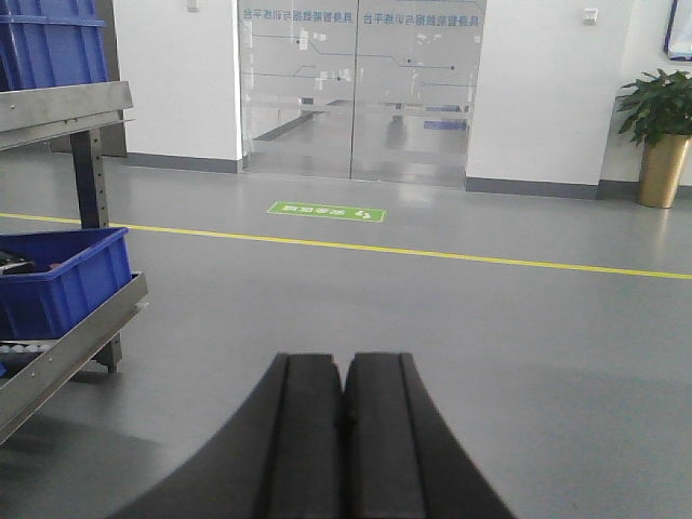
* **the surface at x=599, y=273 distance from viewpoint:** 2.58 m
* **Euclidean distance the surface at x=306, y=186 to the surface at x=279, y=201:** 0.45 m
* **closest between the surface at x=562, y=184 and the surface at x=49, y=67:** the surface at x=49, y=67
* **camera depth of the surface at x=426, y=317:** 2.09 m
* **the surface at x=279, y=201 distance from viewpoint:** 3.56 m
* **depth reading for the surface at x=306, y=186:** 3.96 m
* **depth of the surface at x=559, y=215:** 3.46 m
